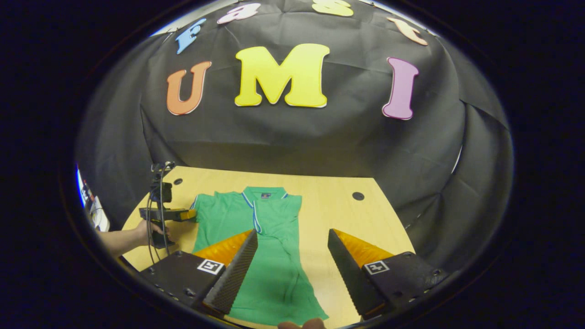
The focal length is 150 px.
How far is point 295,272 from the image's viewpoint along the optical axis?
0.29 m

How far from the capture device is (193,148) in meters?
0.61

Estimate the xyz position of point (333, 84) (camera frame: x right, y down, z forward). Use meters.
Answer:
(0.139, -0.333, 0.417)

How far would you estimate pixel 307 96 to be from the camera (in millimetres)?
456

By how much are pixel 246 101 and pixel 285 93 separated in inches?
6.08

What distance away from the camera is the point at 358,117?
0.47 metres

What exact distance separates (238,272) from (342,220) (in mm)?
449

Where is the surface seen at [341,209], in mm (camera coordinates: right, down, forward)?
(178, 173, 504)

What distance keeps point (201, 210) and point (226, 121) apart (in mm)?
410

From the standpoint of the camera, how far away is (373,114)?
1.493ft

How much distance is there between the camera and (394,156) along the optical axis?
0.56 metres

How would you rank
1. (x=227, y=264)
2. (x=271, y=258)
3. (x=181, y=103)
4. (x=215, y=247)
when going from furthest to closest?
1. (x=181, y=103)
2. (x=271, y=258)
3. (x=215, y=247)
4. (x=227, y=264)

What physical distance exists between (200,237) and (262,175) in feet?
1.39

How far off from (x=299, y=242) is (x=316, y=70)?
63.8 cm

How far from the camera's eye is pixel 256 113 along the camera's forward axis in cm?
50.7

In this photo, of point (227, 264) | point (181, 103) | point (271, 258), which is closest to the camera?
point (227, 264)

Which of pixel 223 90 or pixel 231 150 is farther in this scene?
pixel 231 150

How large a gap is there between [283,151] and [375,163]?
430 millimetres

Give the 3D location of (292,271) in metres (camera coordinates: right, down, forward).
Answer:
(-0.004, 0.302, 0.287)

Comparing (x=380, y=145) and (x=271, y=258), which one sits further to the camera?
(x=380, y=145)

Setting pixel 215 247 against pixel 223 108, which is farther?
pixel 223 108

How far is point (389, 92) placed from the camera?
0.38 metres

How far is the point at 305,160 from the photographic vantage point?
2.061 ft
